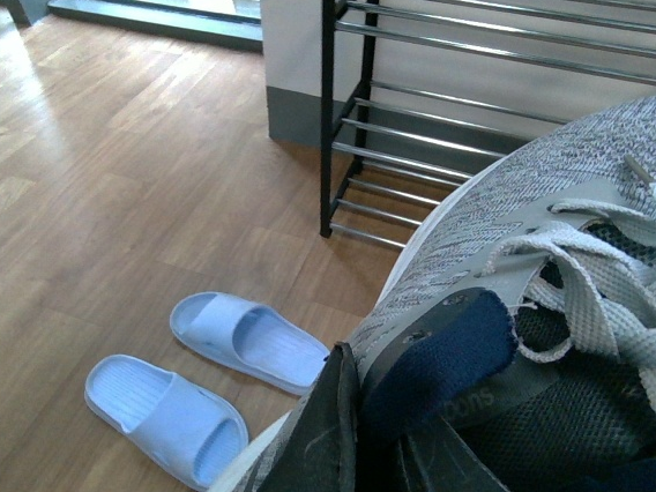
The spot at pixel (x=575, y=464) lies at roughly 9.6 cm from the camera.
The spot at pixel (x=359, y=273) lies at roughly 72.4 cm from the camera.
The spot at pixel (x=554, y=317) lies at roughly 9.9 cm from the camera.
